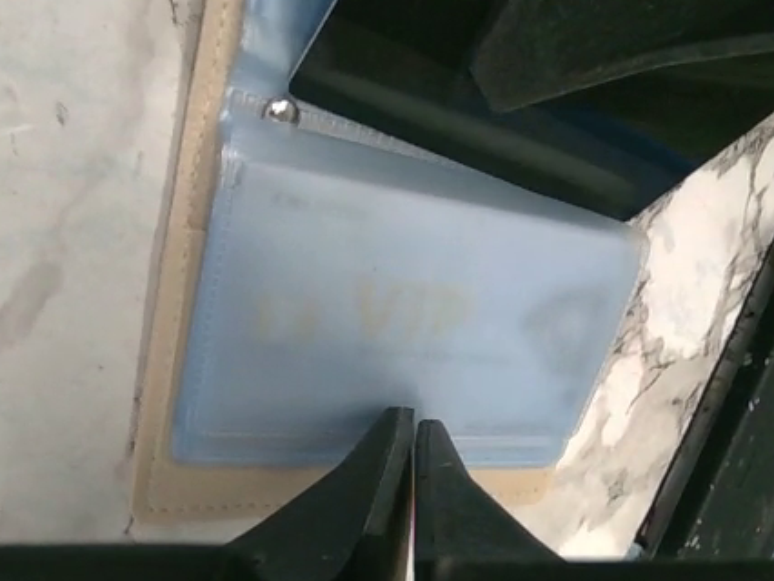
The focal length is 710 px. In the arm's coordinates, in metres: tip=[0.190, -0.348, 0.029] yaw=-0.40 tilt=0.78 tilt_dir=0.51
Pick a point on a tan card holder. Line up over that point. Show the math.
Tan card holder: at (173, 492)
Where the gripper would land: (379, 417)
Gap right in the image ~ -0.046 m
Gap up in the image ~ -0.006 m
Image right, in the arm's axes = (cos(yaw), sin(yaw)) = (cos(-0.40), sin(-0.40)) = (0.921, -0.389)
Image up, in the arm's axes = (-sin(yaw), cos(yaw)) = (0.389, 0.921)
Move = gap right * image right + gap up * image up = -0.046 * (0.921, -0.389) + (-0.006) * (0.389, 0.921) = (-0.045, 0.012) m
New position = tip + move = (0.190, -0.348) + (-0.045, 0.012) = (0.145, -0.336) m
Distance to move = sqrt((-0.045)**2 + 0.012**2) = 0.047 m
Lined up already (within 0.02 m)? 0.047 >= 0.02, so no
